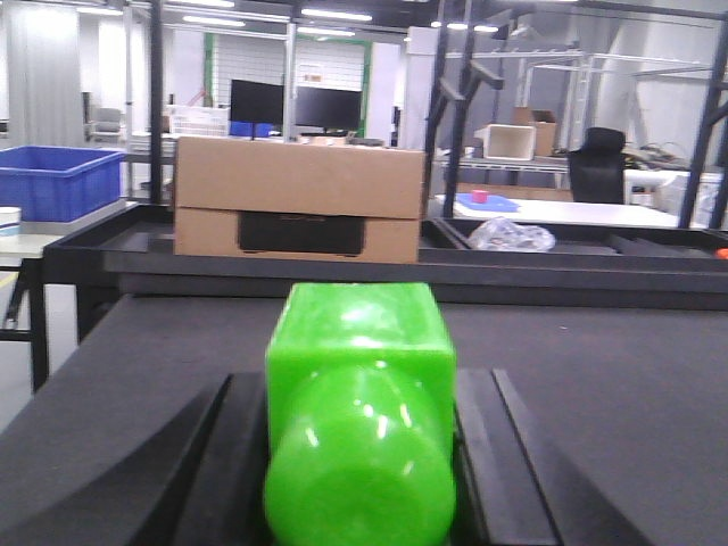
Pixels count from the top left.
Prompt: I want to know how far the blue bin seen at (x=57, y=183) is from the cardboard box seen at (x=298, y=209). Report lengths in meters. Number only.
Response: 0.786

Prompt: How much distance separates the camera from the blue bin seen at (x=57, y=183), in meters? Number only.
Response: 1.435

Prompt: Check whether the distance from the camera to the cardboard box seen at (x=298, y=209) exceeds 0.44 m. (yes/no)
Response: yes

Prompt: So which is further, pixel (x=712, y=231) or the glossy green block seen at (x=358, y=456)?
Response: pixel (x=712, y=231)

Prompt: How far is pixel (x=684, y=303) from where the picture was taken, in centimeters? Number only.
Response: 112.0

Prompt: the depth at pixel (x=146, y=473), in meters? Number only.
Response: 0.080

